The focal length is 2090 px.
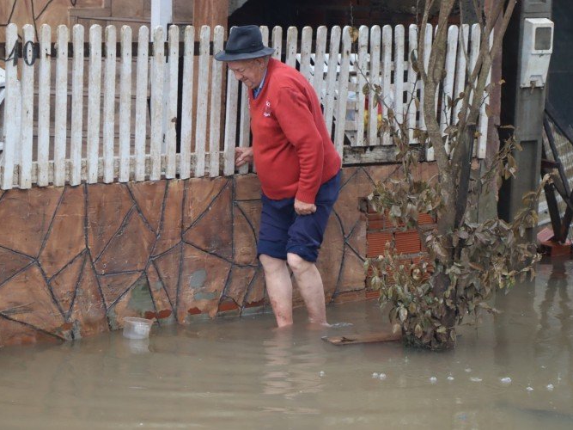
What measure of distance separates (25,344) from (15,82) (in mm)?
1521

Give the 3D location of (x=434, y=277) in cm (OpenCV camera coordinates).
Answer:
(84, 35, 1183)

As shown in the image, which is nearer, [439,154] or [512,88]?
[439,154]

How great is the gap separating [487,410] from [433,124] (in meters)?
2.20

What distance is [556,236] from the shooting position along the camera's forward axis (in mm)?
17546

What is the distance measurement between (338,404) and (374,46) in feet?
14.6

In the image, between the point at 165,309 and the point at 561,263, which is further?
the point at 561,263

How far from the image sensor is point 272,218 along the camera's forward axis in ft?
42.2

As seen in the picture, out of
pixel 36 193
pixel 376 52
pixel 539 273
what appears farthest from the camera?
pixel 539 273

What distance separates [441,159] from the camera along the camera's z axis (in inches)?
464

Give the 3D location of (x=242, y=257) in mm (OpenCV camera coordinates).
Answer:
(-285, 277, 13609)

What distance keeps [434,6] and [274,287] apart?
533 cm

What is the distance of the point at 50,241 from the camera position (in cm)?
1189

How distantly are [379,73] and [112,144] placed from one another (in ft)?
8.43

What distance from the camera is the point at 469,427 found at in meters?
9.63

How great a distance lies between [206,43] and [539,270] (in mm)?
5020

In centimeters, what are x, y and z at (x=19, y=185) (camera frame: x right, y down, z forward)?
(-148, -16, 1161)

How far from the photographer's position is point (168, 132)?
12727 mm

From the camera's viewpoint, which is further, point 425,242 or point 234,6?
point 234,6

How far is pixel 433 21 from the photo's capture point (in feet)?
60.0

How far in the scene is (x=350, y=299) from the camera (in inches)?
577

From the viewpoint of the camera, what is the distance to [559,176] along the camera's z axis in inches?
661

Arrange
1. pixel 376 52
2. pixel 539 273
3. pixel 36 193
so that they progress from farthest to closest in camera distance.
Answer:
pixel 539 273
pixel 376 52
pixel 36 193
